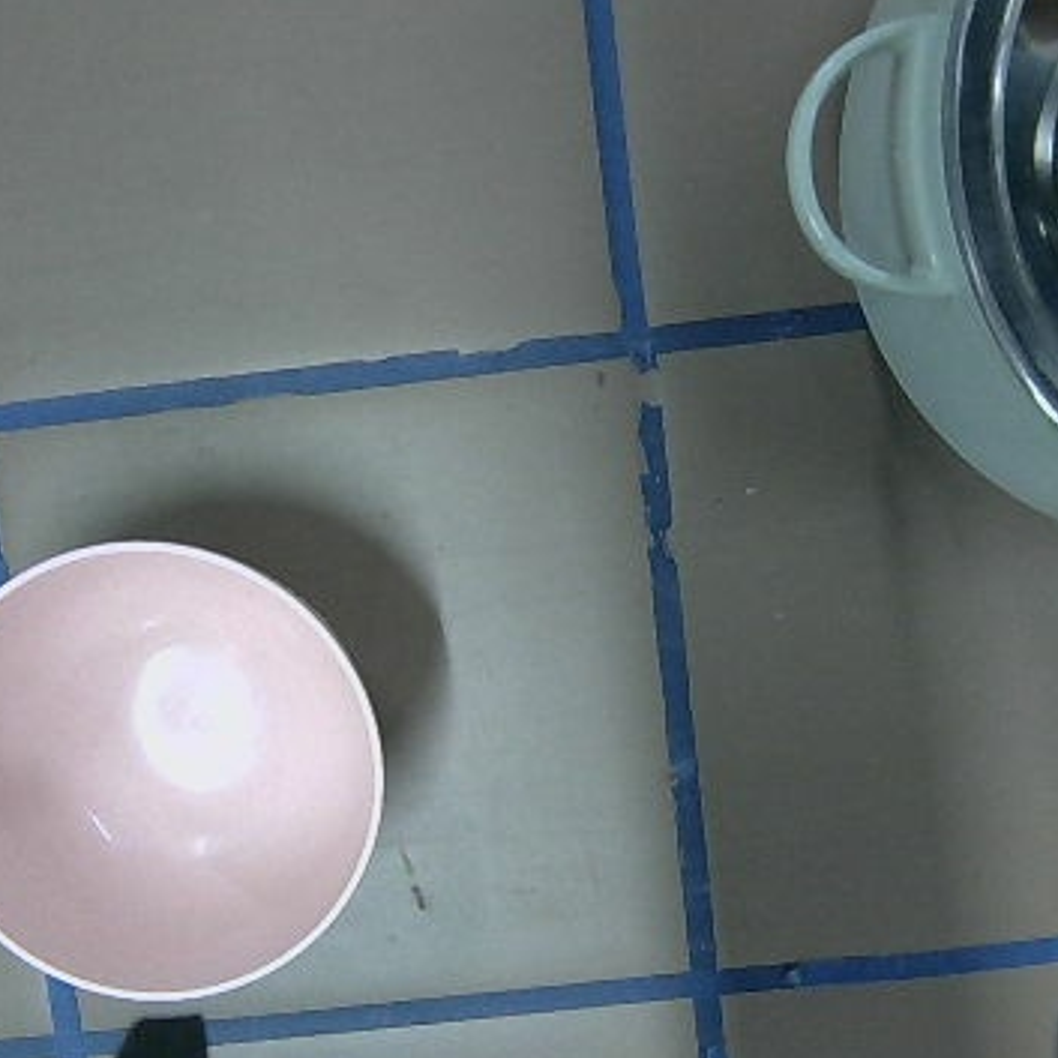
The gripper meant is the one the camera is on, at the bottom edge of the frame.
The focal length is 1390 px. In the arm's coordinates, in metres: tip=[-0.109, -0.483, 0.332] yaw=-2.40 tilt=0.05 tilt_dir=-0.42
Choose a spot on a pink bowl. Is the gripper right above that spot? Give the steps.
Pink bowl: at (151, 780)
Spot straight below the gripper: (575, 641)
Gap right in the image: about -0.154 m
Gap up in the image: about -0.049 m
Image right, in the arm's axes = (cos(yaw), sin(yaw)) = (cos(-2.40), sin(-2.40)) = (-0.737, -0.675)
Image up, in the arm's axes = (-sin(yaw), cos(yaw)) = (0.675, -0.737)
Move = gap right * image right + gap up * image up = -0.154 * (-0.737, -0.675) + (-0.049) * (0.675, -0.737) = (0.080, 0.140) m
Target = tip + move = (-0.109, -0.483) + (0.080, 0.140) = (-0.029, -0.343) m
Length of the move = sqrt(0.080^2 + 0.140^2) = 0.161 m
Lined up (within 0.02 m)? 0.161 >= 0.02, so no
